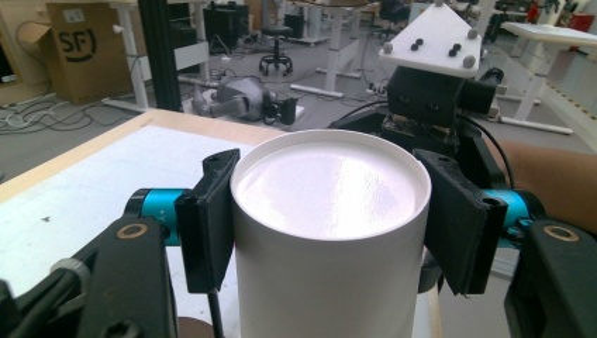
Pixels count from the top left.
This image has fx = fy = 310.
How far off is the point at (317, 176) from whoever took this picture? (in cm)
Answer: Approximately 9.7 cm.
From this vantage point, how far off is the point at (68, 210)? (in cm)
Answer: Approximately 36.9 cm.
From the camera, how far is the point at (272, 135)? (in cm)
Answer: Approximately 59.9 cm.
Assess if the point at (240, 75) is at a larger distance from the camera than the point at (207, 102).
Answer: Yes.
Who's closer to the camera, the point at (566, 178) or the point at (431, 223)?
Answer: The point at (431, 223).
